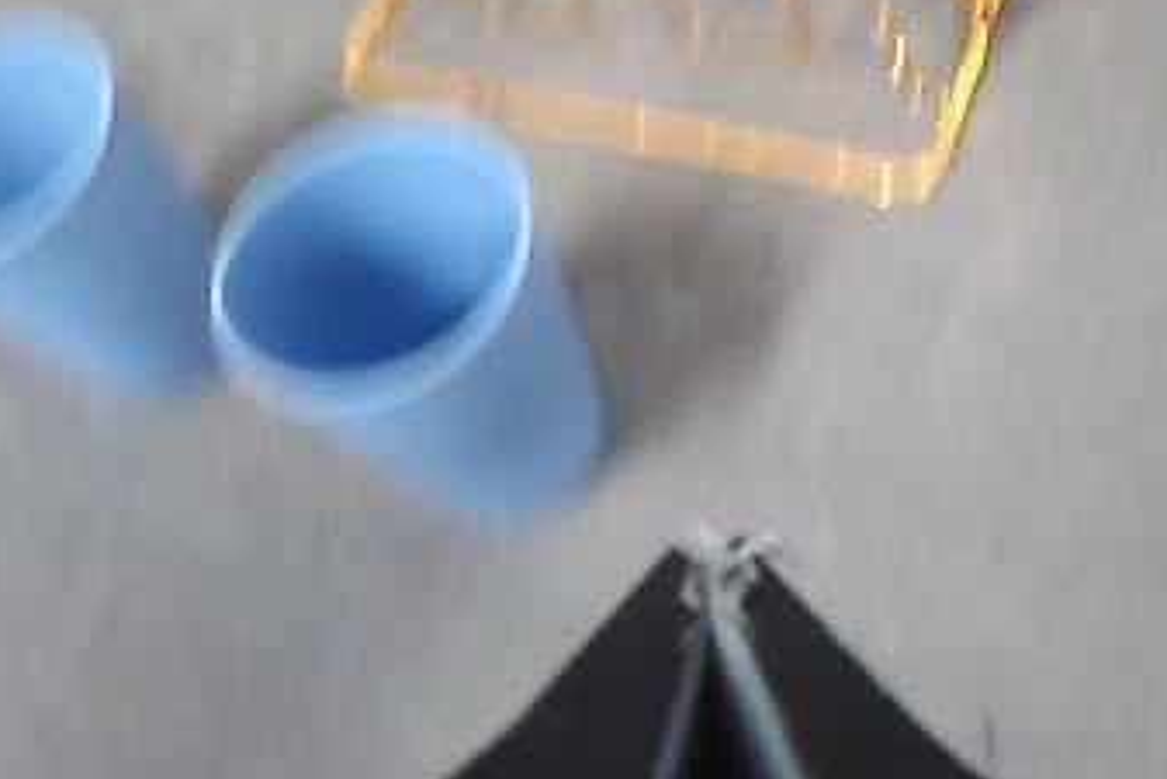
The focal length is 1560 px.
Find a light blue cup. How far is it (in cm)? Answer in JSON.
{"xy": [396, 306], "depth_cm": 45.1}
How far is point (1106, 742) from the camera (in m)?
0.386
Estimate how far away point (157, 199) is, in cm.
45.9
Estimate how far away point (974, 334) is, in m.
0.451
